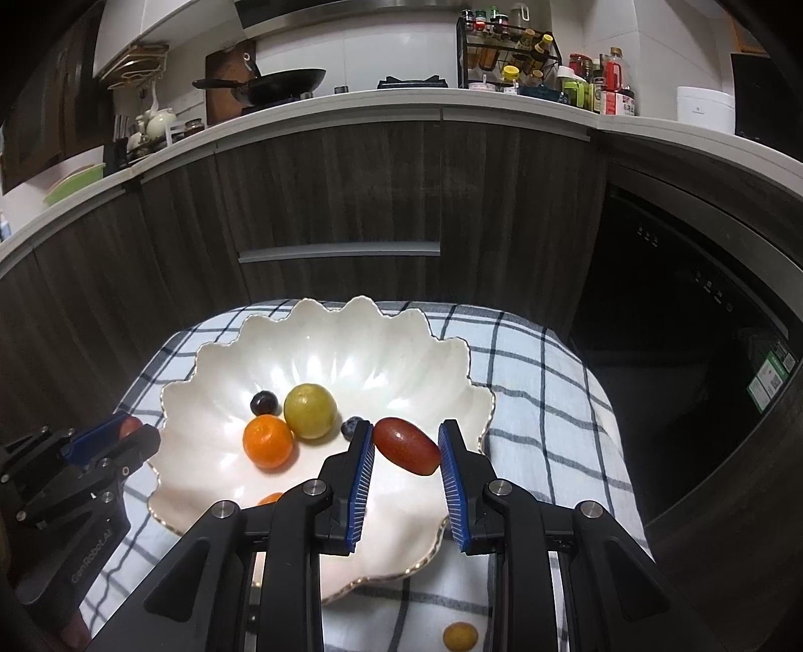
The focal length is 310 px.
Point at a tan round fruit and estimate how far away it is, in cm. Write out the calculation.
Position in the image: (310, 408)
Edges: (310, 383), (310, 439)
Apparent size = 439 - 383 = 56 px
Physical size ~ 4.6 cm
Depth = focal length * physical size / apparent size = 310 * 4.6 / 56 = 25.5 cm
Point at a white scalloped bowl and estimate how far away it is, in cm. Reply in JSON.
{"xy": [380, 365], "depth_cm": 30.4}
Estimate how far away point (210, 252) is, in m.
0.773
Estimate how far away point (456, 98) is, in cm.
48.4
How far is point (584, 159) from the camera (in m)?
0.542
